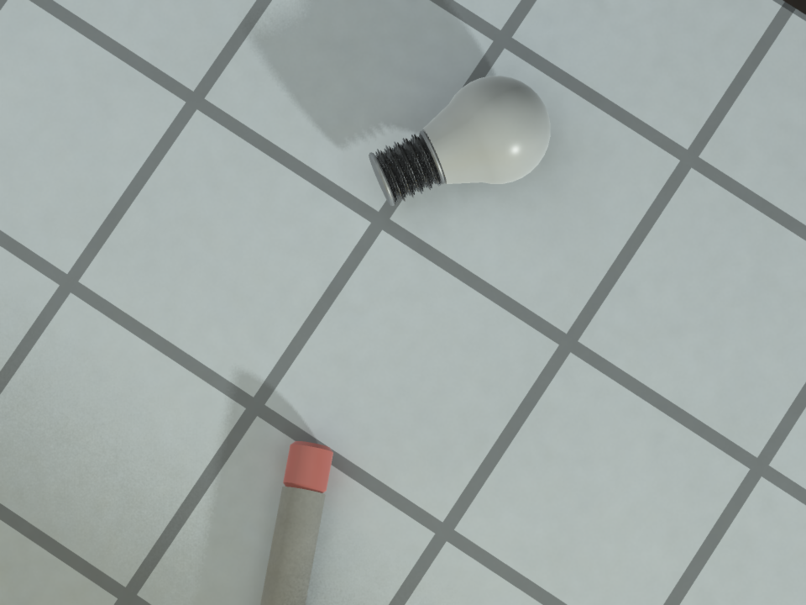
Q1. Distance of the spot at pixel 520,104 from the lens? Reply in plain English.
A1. Approximately 58.8cm.

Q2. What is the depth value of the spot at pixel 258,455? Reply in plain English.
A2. Approximately 59.8cm.

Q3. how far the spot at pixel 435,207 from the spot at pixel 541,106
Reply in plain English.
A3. Around 3.7cm.

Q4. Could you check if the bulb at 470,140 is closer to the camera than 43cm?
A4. No

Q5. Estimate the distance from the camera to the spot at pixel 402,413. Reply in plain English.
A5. About 60.0cm from the camera.

